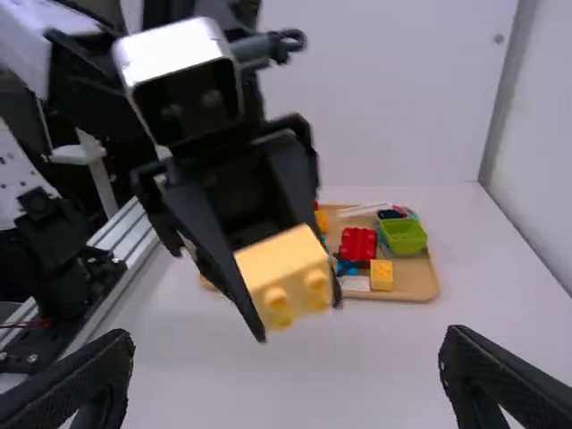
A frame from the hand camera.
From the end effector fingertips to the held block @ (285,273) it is 3 cm.
